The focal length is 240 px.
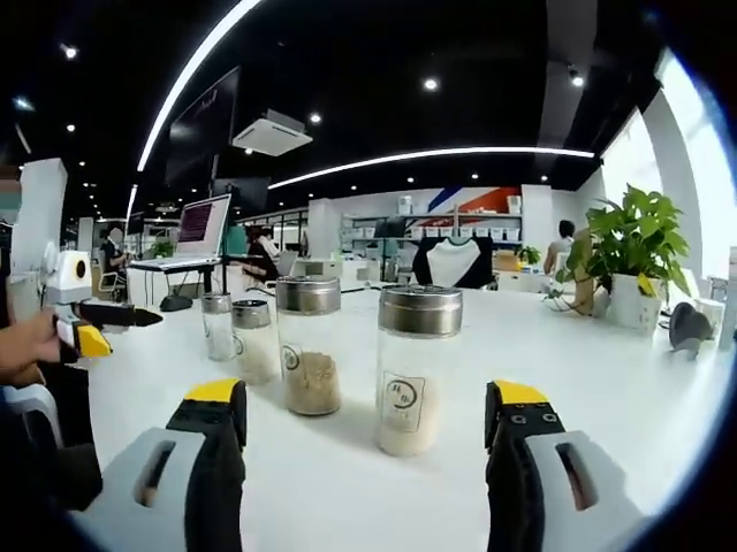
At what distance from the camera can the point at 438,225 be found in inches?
199.19

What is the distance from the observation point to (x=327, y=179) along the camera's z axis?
5.638m

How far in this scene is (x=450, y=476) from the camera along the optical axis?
11.3 cm

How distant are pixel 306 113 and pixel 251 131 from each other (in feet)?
2.723

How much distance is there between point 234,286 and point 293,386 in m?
2.155

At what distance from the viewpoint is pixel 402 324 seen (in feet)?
0.425

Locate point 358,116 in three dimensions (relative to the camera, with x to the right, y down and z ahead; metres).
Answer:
(-0.112, -2.299, 2.974)

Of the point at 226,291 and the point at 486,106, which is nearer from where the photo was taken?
the point at 226,291

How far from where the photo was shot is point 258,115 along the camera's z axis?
2.336 m

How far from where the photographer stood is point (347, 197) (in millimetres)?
5729

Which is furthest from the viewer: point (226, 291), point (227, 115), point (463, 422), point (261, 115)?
point (261, 115)

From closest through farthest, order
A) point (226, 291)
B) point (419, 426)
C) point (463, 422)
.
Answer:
point (419, 426) → point (463, 422) → point (226, 291)

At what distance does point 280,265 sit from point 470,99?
3.145 meters

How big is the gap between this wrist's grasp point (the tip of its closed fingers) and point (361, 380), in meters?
0.149

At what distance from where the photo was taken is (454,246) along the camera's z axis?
47.42 inches

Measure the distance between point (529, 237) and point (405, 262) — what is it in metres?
2.696

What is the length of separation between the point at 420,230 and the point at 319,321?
5.332 metres

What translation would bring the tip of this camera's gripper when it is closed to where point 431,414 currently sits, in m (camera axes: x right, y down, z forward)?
(0.030, 0.033, 0.005)

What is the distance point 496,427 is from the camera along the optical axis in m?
0.072

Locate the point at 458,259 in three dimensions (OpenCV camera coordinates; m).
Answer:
(0.463, -0.082, 1.159)

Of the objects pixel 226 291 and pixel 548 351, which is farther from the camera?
pixel 226 291

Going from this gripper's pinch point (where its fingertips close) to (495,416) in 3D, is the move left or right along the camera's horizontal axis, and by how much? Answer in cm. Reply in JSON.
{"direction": "right", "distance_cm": 4.2}

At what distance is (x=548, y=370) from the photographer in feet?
0.776

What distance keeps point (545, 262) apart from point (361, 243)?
4.153 meters

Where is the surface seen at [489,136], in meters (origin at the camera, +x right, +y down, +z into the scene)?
(1.999, -2.262, 3.097)

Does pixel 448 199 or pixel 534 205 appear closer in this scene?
pixel 534 205

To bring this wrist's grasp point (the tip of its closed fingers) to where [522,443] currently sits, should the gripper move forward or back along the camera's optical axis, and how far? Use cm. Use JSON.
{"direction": "back", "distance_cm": 7.6}
